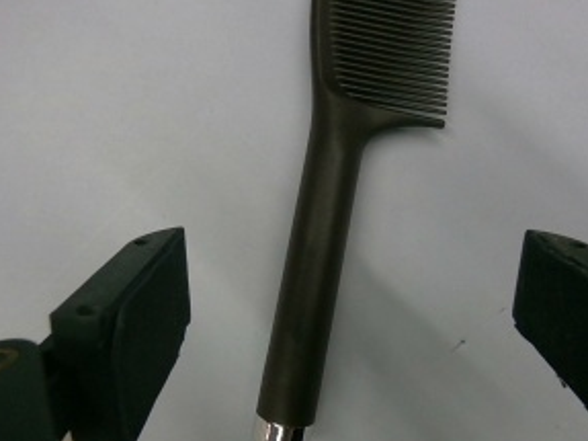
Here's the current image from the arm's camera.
Depth to point (x=470, y=362), please. -> 14.9 cm
Find the depth of the handle at (x=314, y=247). -> 14.5 cm
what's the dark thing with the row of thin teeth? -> A comb with a handle
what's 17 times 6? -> 17 times 6 is 102.
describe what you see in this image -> A dark comb with a long handle and a shiny metal end lies on a plain pale surface, with two dark gripper fingers at the left and right edges.
Measure how far the handle at (x=314, y=247) and point (x=255, y=337) are from each other. -> 4.0 cm
Tell me how far into the scene point (x=470, y=296) sits, measured from the camera. -> 15.0 cm
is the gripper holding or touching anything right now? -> No, the gripper's fingers are open and not holding anything.
